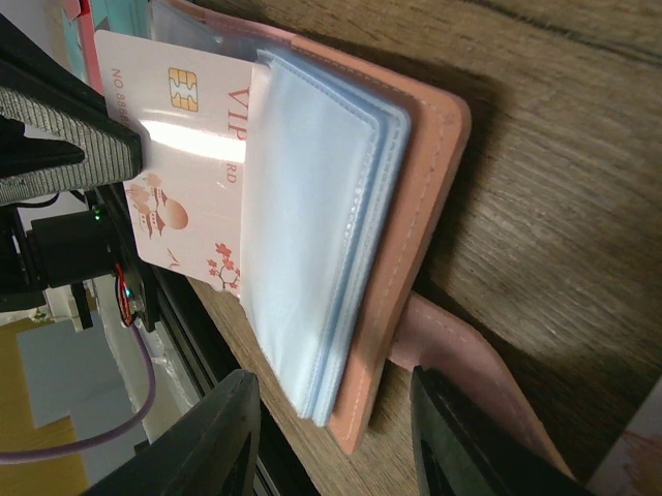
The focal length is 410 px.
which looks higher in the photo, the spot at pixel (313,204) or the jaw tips In the photo, the spot at pixel (313,204) appears higher than the jaw tips.
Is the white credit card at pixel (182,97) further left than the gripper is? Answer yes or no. Yes
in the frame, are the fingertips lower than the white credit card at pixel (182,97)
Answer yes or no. Yes.
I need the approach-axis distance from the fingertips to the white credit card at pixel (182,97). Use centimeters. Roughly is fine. Close to 5 centimeters.
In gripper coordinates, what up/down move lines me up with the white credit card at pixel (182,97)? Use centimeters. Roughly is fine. You'd move 6 centimeters up.
